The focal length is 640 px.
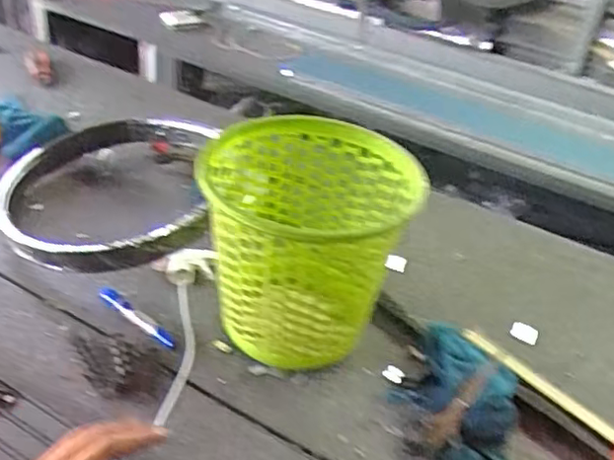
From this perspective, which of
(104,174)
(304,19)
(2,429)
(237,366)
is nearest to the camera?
(2,429)

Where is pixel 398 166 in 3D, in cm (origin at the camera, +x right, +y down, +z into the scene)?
(10.7, -7.5, 74.8)

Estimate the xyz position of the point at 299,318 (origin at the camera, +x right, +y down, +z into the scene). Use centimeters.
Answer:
(-0.8, 9.8, 70.4)

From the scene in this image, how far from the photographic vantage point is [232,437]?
0.705m

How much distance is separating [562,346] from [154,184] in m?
0.655

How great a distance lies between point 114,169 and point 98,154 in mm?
44

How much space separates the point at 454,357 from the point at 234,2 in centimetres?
121.0

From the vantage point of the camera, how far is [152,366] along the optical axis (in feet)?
2.452

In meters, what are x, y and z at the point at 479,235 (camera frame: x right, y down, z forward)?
(0.279, 0.009, 1.029)

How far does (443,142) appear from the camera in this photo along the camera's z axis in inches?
59.67

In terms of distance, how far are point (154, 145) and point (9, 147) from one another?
222mm

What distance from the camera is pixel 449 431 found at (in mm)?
716

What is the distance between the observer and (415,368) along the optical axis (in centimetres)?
79.3

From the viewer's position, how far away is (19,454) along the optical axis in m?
0.640

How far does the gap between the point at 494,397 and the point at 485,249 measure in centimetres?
31.9

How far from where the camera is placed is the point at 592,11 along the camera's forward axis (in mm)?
1542

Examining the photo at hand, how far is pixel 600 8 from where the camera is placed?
1.539 metres

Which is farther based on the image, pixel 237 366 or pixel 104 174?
pixel 104 174

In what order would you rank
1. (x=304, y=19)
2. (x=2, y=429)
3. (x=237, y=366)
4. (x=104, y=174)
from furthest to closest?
(x=304, y=19) > (x=104, y=174) > (x=237, y=366) > (x=2, y=429)

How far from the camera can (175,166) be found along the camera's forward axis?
101.7 centimetres

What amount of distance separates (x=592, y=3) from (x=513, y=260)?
2.879 feet

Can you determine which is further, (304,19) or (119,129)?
(304,19)
